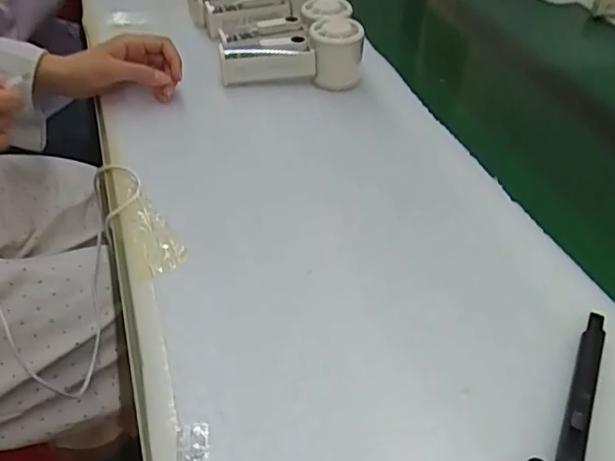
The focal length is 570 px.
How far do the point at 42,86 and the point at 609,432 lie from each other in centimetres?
57.3

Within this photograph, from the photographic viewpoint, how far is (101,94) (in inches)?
22.01

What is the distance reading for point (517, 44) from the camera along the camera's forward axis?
102.2 cm

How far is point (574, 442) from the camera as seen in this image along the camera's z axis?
323 mm

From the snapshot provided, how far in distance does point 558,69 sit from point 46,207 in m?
0.866

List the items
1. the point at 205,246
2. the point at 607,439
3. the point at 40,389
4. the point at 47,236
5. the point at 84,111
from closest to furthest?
1. the point at 607,439
2. the point at 40,389
3. the point at 47,236
4. the point at 205,246
5. the point at 84,111

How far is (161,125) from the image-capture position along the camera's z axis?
0.609 meters

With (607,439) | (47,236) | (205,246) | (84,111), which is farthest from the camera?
(84,111)

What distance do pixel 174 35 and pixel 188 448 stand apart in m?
0.481

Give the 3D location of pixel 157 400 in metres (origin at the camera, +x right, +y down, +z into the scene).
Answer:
(-0.088, 0.100, 0.329)

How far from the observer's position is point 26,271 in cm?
52.7

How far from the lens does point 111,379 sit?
0.602 m

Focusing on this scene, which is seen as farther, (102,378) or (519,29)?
(519,29)

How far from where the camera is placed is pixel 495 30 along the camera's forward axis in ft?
3.565

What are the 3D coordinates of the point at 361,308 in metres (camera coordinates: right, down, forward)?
(0.067, 0.098, 0.703)

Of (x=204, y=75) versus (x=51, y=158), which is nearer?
(x=204, y=75)

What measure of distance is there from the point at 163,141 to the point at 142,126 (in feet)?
0.098

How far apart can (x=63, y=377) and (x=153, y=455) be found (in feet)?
0.958

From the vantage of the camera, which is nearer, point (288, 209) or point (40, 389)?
point (40, 389)

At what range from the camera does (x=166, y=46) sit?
0.558m

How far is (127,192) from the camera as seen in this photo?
0.473 meters

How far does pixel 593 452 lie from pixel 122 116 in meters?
0.529

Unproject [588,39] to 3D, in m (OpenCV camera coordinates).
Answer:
(0.466, -0.316, 0.955)
